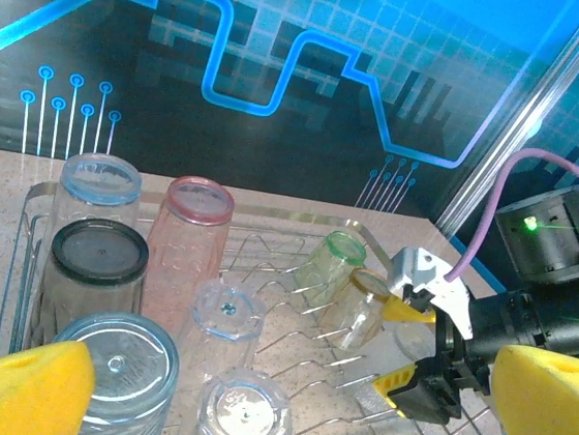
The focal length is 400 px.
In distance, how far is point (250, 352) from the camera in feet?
1.059

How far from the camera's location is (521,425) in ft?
0.273

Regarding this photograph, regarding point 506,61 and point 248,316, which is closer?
point 248,316

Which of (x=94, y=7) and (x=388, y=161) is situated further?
(x=388, y=161)

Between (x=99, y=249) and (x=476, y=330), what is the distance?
29.0cm

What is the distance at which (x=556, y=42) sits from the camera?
78.7 centimetres

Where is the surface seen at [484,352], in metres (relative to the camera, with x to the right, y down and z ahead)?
(0.155, 0.107, 0.319)

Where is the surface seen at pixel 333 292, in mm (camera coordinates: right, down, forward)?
(54, 93, 502)

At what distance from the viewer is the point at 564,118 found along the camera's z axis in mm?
806

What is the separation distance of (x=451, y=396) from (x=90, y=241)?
0.302 meters

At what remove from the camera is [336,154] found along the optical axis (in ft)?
2.536

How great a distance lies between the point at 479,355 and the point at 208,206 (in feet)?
0.833

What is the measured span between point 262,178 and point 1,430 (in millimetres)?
687

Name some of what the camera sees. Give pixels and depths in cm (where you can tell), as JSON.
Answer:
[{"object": "pink cup", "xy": [191, 245], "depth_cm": 34.7}, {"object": "green cup", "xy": [333, 263], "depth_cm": 49.1}, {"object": "smoky grey cup", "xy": [97, 264], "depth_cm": 25.1}, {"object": "blue-rimmed cup", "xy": [100, 190], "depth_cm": 31.1}, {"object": "amber cup", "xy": [365, 302], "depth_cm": 44.6}, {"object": "bluish clear cup", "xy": [121, 375]}]

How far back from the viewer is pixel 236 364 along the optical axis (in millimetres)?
320

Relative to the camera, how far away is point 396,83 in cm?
72.4

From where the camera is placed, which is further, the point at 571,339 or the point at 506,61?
the point at 506,61

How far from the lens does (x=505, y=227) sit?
0.322 metres
